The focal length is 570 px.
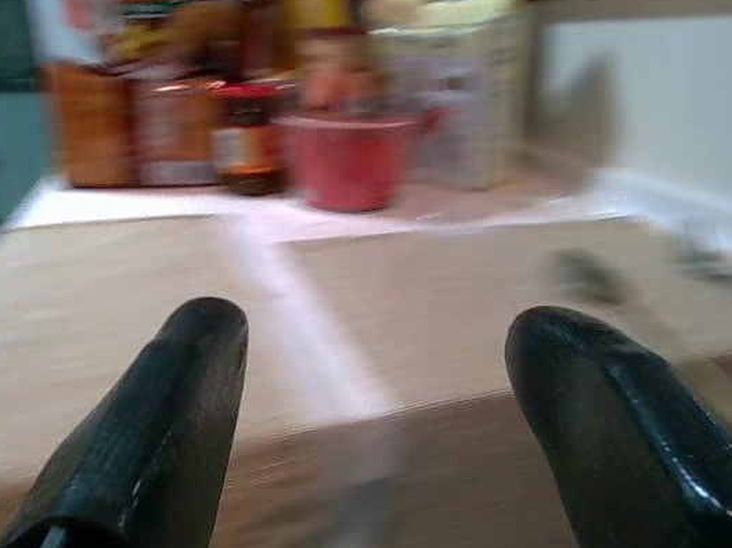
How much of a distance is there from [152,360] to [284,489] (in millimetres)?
180

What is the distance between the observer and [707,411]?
67 mm

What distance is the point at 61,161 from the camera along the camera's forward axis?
0.566 m

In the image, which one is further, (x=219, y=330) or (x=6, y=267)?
(x=6, y=267)

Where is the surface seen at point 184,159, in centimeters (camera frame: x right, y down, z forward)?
(-19.6, -12.4, 59.5)

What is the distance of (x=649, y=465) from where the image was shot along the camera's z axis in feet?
0.208

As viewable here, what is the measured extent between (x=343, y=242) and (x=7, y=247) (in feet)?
0.851

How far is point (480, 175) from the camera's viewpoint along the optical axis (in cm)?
62.0

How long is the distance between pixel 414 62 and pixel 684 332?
1.310ft

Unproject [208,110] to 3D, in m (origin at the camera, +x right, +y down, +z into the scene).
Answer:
(-0.167, -0.174, 0.581)

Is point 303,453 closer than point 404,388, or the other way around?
point 303,453

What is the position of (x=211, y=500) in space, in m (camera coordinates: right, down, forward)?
(-0.022, 0.033, 0.079)

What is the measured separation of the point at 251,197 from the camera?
58.2cm

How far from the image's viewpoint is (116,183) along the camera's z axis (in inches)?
23.02

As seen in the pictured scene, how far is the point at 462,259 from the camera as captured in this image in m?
0.424

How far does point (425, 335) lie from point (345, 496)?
99 mm

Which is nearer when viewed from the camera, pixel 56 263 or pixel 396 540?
pixel 396 540

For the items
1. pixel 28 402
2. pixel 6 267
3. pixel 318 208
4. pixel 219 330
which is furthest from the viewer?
pixel 318 208

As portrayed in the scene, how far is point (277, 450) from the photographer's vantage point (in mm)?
228

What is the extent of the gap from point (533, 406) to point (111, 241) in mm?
410

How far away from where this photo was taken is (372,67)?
0.533 meters

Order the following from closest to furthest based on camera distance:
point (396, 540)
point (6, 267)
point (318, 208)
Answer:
point (396, 540)
point (6, 267)
point (318, 208)
